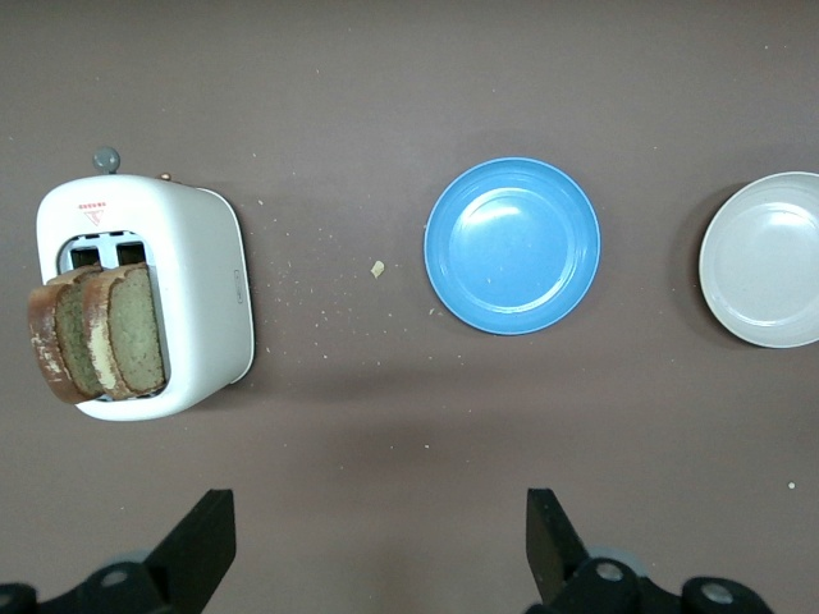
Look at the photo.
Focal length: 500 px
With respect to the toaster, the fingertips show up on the right side of the frame.
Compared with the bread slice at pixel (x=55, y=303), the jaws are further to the right in the image.
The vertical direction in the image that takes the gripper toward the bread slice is up.
